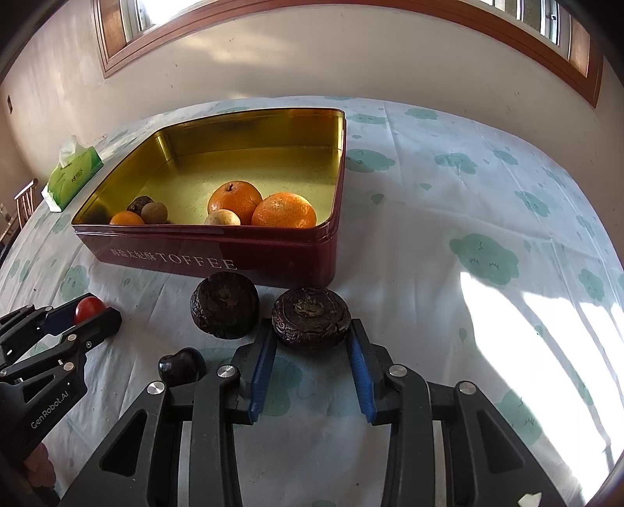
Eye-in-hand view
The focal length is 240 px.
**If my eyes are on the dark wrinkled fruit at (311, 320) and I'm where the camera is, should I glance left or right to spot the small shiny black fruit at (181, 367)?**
Left.

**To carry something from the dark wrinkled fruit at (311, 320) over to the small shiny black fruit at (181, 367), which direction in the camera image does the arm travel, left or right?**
Left.

